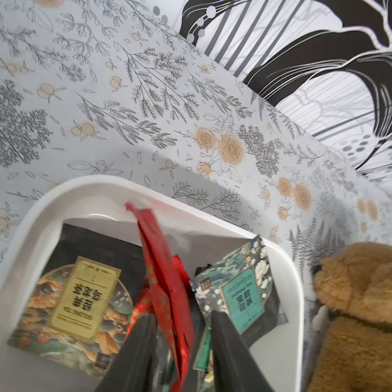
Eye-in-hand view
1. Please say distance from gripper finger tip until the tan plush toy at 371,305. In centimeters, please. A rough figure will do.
29
